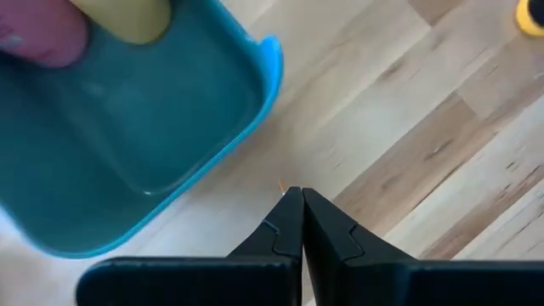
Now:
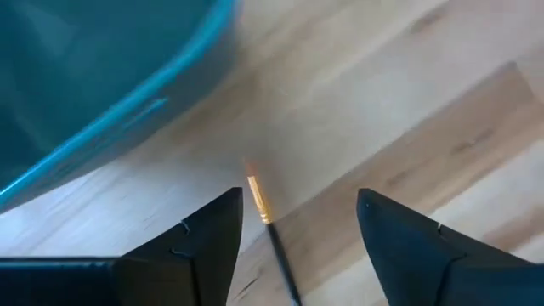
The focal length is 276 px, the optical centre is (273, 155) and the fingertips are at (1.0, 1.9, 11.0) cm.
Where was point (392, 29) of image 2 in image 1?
[369, 78]
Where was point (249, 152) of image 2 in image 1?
[279, 175]
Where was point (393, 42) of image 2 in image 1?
[371, 87]
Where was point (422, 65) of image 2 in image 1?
[393, 101]
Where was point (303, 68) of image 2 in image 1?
[311, 111]
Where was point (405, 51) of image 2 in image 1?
[380, 92]
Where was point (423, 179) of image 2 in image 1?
[407, 182]
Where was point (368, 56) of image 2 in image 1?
[355, 98]
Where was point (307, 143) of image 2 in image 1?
[320, 163]
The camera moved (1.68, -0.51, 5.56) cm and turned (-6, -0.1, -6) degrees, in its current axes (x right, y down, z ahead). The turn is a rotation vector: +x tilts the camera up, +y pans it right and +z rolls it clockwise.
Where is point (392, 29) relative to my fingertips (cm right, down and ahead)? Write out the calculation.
Match in image 1: (369, 78)
Lens distortion: small
With the camera's turn undone = (369, 78) rotated by (6, 0.1, 6) degrees = (382, 57)
Disparity in y = 57 - 29 = 28 px
Pixels from centre = 57 - 155 = -98 px
Depth = (focal length * move down - pixels from centre * move ahead) / disparity = (276 * (-0.51) - (-98) * 5.56) / 28 = (-140.76 - (-544.88)) / 28 = 404.12 / 28 = 14.4 cm
Right of the camera = (x - centre x) * depth / focal length = (392 - 273) * 14.4 / 276 = 6.2 cm
Down from the camera = (y - centre y) * depth / focal length = (29 - 155) * 14.4 / 276 = -6.6 cm
From the fingertips = (right, down, depth) - fingertips = (6.2, -6.6, 14.4) - (1.0, 1.9, 11.0) = (5.2, -8.5, 3.4) cm
Between the fingers? no
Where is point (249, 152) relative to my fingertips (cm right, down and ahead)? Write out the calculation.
Match in image 1: (279, 175)
Lens distortion: small
With the camera's turn undone = (279, 175) rotated by (6, 0.1, 6) degrees = (279, 147)
Disparity in x = 279 - 249 = 30 px
Pixels from centre = 279 - 273 = 6 px
Depth = (focal length * move right - pixels from centre * move ahead) / disparity = (276 * 1.68 - 6 * 5.56) / 30 = (463.68 - 33.36) / 30 = 430.32 / 30 = 14.3 cm
Right of the camera = (x - centre x) * depth / focal length = (249 - 273) * 14.3 / 276 = -1.2 cm
Down from the camera = (y - centre y) * depth / focal length = (152 - 155) * 14.3 / 276 = -0.2 cm
From the fingertips = (right, down, depth) - fingertips = (-1.2, -0.2, 14.3) - (1.0, 1.9, 11.0) = (-2.2, -2.1, 3.3) cm
Between the fingers? no
